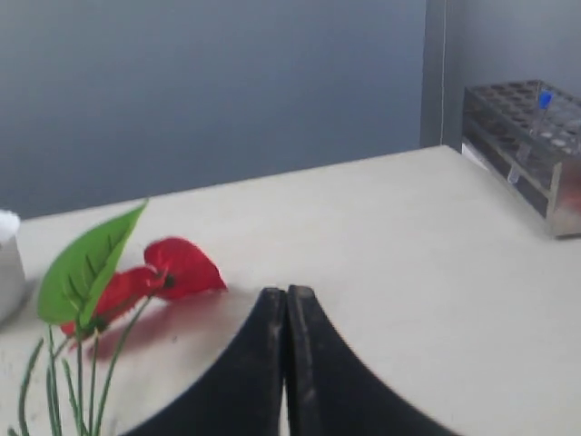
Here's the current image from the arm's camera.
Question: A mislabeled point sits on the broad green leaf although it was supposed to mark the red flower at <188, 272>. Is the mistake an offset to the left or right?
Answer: left

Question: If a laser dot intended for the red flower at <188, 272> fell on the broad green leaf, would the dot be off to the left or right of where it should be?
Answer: left

